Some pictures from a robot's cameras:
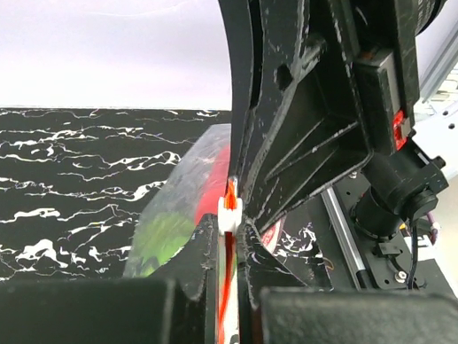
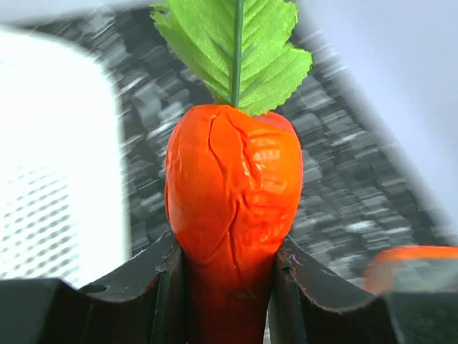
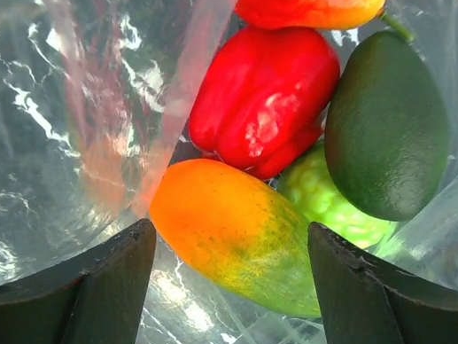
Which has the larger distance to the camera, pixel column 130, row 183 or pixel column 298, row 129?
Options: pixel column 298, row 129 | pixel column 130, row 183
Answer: pixel column 130, row 183
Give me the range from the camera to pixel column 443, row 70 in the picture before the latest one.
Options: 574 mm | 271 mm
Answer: 574 mm
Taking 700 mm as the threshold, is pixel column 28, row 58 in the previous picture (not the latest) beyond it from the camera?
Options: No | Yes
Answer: No
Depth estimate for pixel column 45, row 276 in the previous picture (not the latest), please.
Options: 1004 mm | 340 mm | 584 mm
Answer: 340 mm
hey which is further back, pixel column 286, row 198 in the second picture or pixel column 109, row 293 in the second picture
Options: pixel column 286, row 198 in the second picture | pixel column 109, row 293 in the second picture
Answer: pixel column 286, row 198 in the second picture
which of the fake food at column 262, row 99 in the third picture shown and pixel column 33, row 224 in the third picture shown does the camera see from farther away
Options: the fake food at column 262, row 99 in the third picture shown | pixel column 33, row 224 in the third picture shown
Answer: pixel column 33, row 224 in the third picture shown
